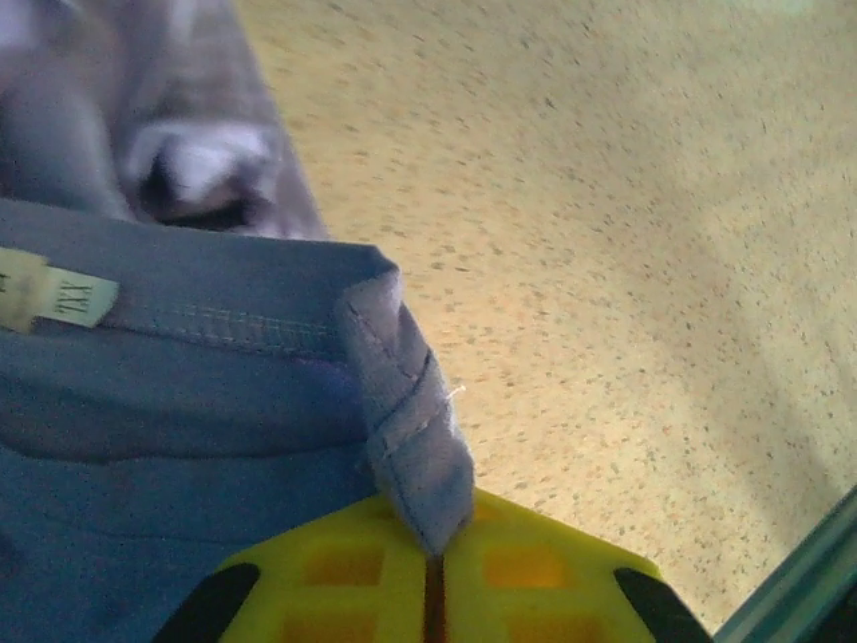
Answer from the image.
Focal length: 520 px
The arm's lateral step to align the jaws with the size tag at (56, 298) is 3.2 inches left.
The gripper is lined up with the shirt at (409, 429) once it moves 0.2 inches left and 1.0 inches up.
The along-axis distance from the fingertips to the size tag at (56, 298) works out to 1.3 inches.
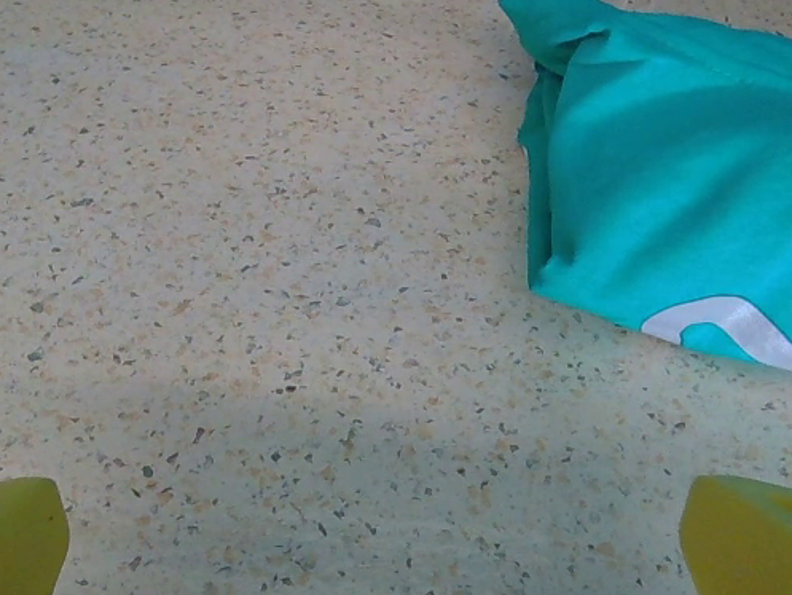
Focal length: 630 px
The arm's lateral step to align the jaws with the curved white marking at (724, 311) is 3.9 inches right.
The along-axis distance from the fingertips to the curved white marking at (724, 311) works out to 3.2 inches.
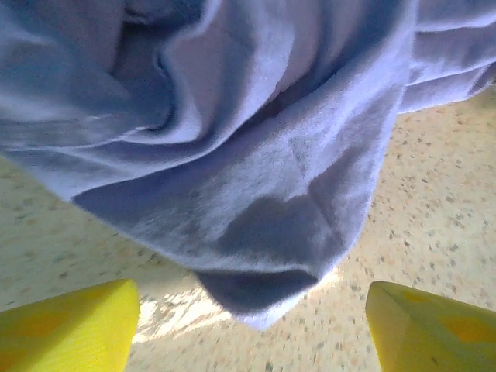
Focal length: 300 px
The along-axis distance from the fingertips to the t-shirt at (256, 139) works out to 1.3 inches.
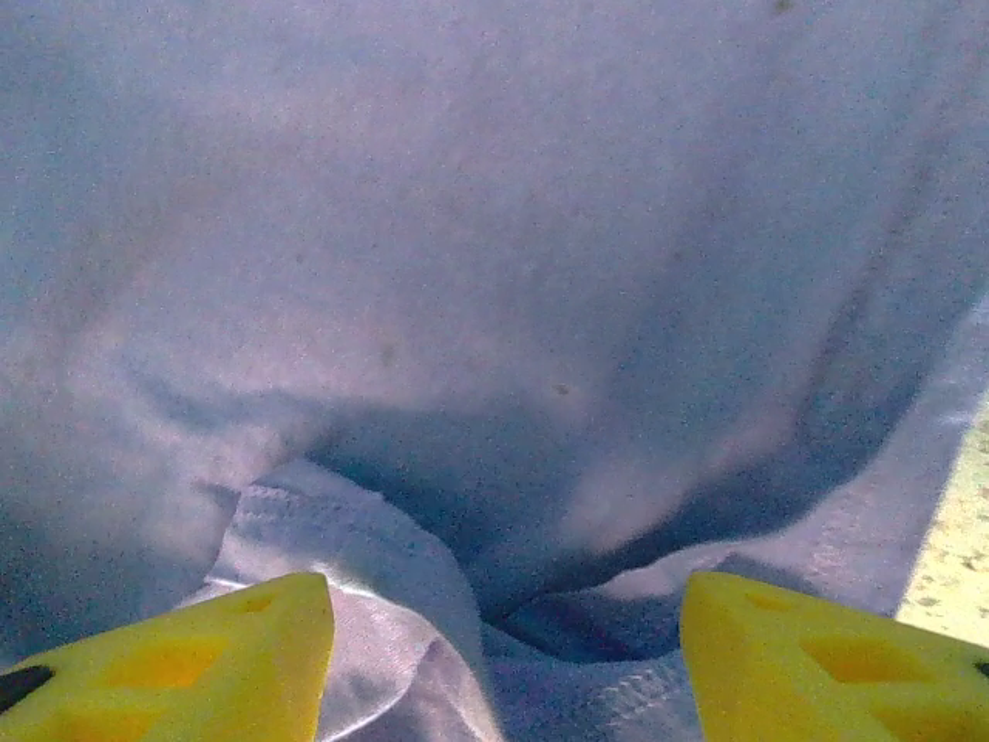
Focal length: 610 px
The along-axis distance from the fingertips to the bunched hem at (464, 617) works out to 0.8 inches.
